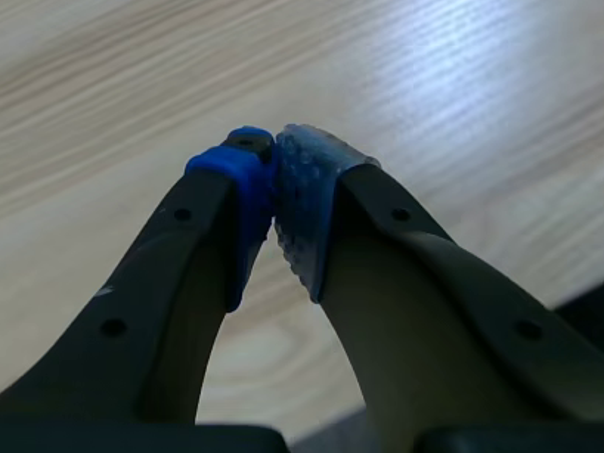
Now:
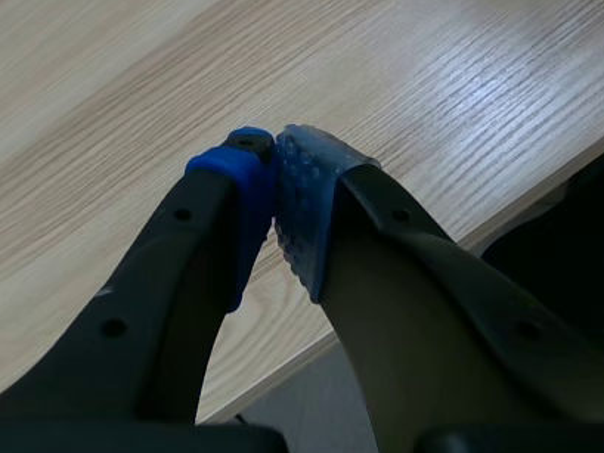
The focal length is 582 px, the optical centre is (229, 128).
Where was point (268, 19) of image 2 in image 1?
out of view
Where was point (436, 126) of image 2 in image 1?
[588, 123]
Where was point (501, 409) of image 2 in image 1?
on the gripper
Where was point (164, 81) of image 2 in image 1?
[222, 6]
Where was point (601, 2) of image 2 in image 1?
out of view
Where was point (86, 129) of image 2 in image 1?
[111, 47]
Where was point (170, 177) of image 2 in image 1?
[226, 129]
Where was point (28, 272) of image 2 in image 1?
[22, 220]
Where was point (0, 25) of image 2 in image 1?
out of view
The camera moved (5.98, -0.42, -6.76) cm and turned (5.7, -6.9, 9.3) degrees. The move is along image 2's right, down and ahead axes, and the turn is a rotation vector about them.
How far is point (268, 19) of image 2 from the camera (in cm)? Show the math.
In image 1: out of view, so can't triangulate
Estimated depth ≈ 33.1 cm
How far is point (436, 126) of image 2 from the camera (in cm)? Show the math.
In image 1: (588, 123)
Lens distortion: small
With the camera's turn undone = (588, 123) rotated by (-5.7, 6.9, -9.3) degrees = (691, 114)
Shift in x = 691 − 436 = 255 px
Pixels from centre = 691 − 229 = 462 px
Depth = (focal length × move right − pixels from centre × move ahead) ÷ shift = (582 × 5.98 − 462 × (-6.76)) ÷ 255 = (3480.36 − (-3123.12)) ÷ 255 = 6603.48 ÷ 255 = 25.9 cm
